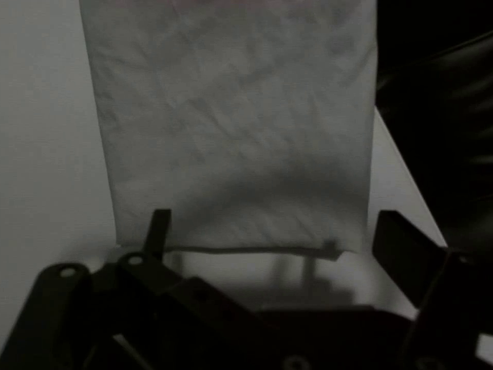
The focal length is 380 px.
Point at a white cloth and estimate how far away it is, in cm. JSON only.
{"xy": [239, 117], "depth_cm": 23.7}
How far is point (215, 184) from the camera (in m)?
0.257
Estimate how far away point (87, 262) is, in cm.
33.4
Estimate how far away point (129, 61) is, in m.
0.246
